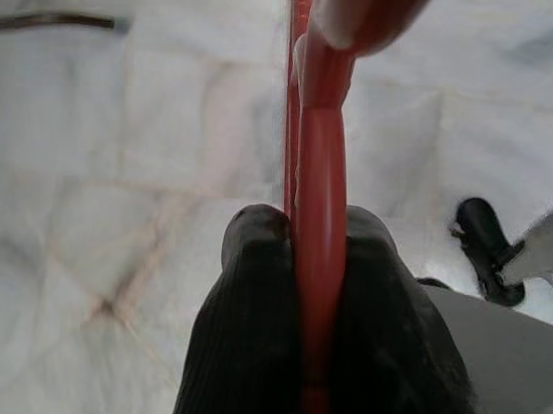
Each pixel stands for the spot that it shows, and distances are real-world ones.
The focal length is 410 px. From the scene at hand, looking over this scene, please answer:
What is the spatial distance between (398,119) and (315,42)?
0.673 m

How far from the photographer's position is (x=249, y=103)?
27.78 inches

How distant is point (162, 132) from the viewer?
28.03 inches

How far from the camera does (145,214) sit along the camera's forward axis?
2.302 feet

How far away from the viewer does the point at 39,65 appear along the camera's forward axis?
0.813 meters

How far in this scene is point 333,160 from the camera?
6.8 centimetres

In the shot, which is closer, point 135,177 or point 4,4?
point 135,177

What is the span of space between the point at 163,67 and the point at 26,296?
18.27 inches

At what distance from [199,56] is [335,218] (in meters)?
0.720

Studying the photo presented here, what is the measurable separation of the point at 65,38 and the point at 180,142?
34.7 centimetres

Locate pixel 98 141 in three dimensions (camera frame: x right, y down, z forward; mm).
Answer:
(-320, -118, 733)

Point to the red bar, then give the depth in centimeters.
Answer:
[320,189], 6.6 centimeters

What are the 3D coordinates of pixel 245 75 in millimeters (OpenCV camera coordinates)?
(-54, -229, 709)

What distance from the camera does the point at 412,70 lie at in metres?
0.702

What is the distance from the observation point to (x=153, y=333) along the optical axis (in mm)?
691

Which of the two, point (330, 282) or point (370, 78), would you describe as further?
point (370, 78)

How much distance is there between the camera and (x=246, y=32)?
715 millimetres
